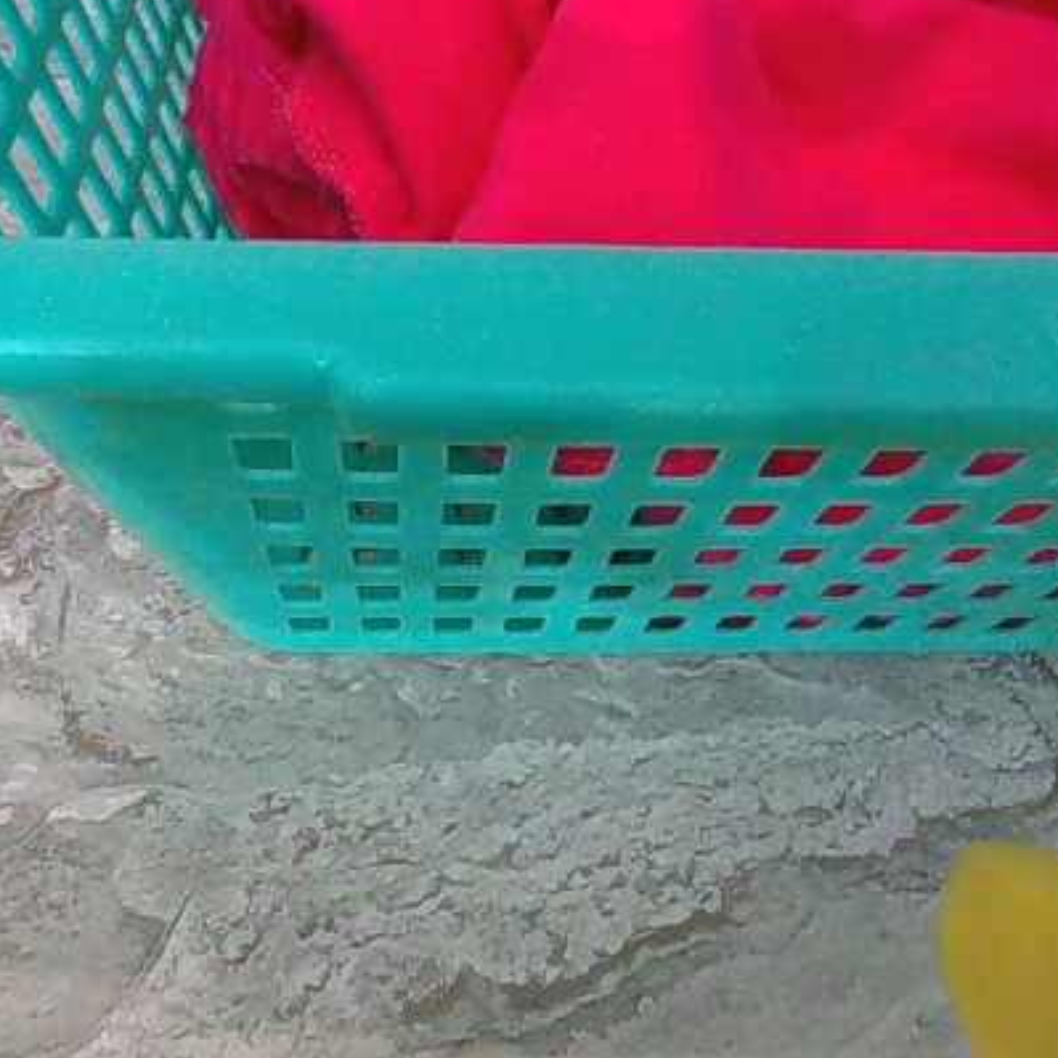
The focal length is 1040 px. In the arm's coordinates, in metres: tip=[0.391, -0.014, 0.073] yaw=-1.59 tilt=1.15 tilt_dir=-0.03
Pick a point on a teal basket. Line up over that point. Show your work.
Teal basket: pixel (364, 340)
Spot straight below the gripper: (427, 1054)
Error right in the image: about -0.005 m
Error up in the image: about 0.019 m
Image right, in the arm's axes = (cos(yaw), sin(yaw)) = (cos(-1.59), sin(-1.59)) = (-0.019, -1.000)
Image up, in the arm's axes = (-sin(yaw), cos(yaw)) = (1.000, -0.019)
Move = error right * image right + error up * image up = -0.005 * (-0.019, -1.000) + 0.019 * (1.000, -0.019) = (0.019, 0.005) m
Target = tip + move = (0.391, -0.014) + (0.019, 0.005) = (0.410, -0.009) m
Length of the move = sqrt(0.019^2 + 0.005^2) = 0.01965 m
Already lined up (within 0.02 m)? 0.01965 < 0.02, so yes
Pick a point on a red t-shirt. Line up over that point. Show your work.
Red t-shirt: pixel (767, 59)
Spot straight below the gripper: (427, 1054)
Error right in the image: about 0.051 m
Error up in the image: about 0.114 m
Image right, in the arm's axes = (cos(yaw), sin(yaw)) = (cos(-1.59), sin(-1.59)) = (-0.019, -1.000)
Image up, in the arm's axes = (-sin(yaw), cos(yaw)) = (1.000, -0.019)
Move = error right * image right + error up * image up = 0.051 * (-0.019, -1.000) + 0.114 * (1.000, -0.019) = (0.113, -0.053) m
Target = tip + move = (0.391, -0.014) + (0.113, -0.053) = (0.504, -0.067) m
Length of the move = sqrt(0.113^2 + (-0.053)^2) = 0.125 m
Already lined up (within 0.02 m)? 0.125 >= 0.02, so no
